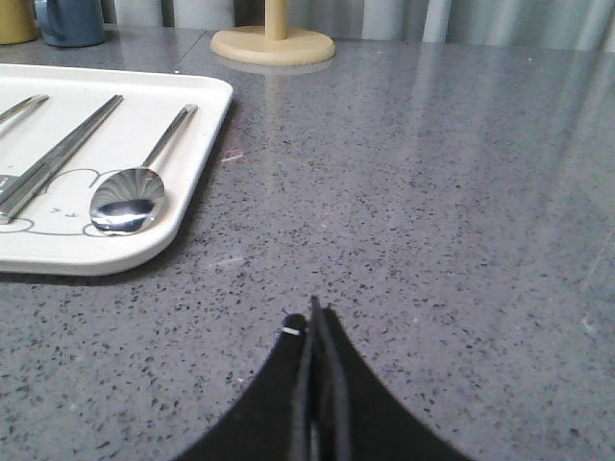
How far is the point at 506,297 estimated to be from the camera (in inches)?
8.55

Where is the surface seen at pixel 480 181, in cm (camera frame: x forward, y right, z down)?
(31.1, 11.5, -2.5)

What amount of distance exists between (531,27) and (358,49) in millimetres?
257

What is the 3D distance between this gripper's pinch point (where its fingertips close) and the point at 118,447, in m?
0.079

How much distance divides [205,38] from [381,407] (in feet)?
1.981

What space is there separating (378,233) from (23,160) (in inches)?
8.89

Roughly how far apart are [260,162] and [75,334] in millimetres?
168

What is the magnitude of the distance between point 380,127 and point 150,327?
25.7cm

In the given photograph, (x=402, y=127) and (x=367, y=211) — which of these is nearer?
(x=367, y=211)

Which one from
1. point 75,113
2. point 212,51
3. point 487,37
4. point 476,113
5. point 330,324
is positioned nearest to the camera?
point 330,324

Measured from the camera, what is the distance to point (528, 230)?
0.869 feet

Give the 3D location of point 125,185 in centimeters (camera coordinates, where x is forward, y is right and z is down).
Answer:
(25.7, -9.7, -1.8)

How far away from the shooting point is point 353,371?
0.279 feet

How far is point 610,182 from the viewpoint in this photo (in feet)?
1.048

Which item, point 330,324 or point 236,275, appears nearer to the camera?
point 330,324

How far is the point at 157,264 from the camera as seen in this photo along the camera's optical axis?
0.223 m

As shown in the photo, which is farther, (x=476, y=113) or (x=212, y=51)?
(x=212, y=51)

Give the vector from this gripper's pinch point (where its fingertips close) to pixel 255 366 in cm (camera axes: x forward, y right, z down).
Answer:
(6.1, -2.1, 2.3)

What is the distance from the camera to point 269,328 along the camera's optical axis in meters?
0.193

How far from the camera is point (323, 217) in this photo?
0.870 ft

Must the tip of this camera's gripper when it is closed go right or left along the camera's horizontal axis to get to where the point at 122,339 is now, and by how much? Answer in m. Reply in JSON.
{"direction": "left", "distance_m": 0.074}

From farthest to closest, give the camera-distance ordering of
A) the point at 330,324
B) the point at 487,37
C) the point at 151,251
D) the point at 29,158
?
the point at 487,37 > the point at 29,158 > the point at 151,251 > the point at 330,324

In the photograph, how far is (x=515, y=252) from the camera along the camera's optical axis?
24.7 centimetres

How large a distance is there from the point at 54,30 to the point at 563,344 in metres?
0.552

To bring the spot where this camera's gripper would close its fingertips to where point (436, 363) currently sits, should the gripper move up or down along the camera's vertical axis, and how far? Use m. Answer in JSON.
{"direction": "down", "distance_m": 0.023}

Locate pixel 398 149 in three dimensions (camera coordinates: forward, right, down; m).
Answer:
(0.348, 0.069, -0.052)

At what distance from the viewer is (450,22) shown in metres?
0.662
